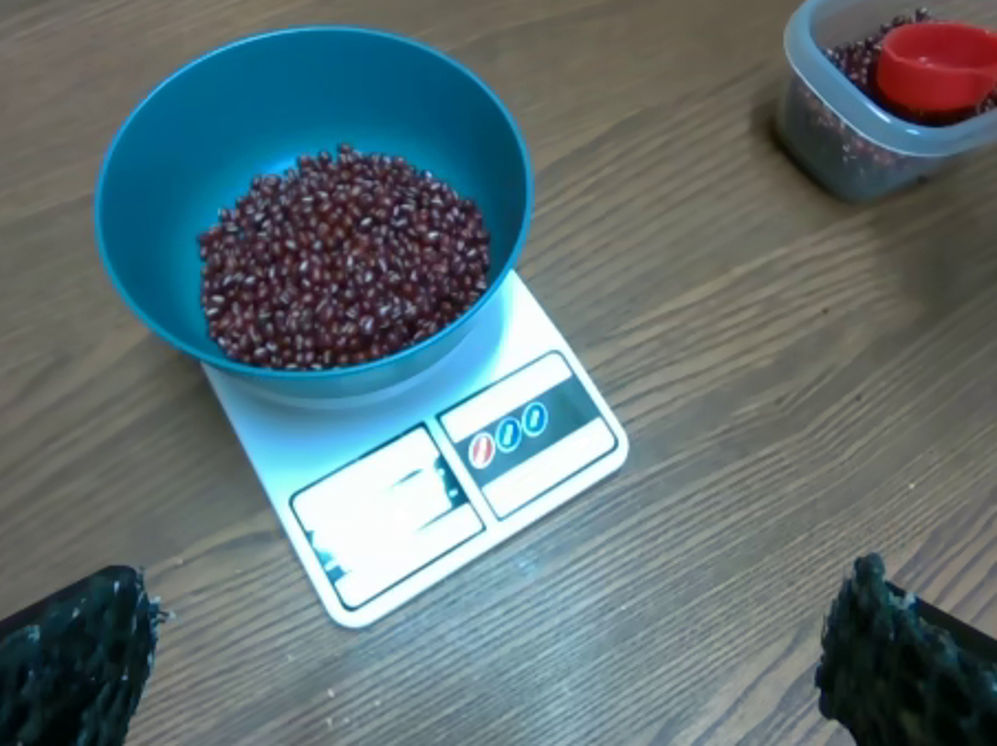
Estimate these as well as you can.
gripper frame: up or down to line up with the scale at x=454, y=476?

down

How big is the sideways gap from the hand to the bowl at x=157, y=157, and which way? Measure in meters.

0.14 m to the left

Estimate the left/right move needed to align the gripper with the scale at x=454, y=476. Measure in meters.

0.02 m to the left

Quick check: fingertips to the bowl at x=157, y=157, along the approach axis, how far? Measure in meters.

0.23 m

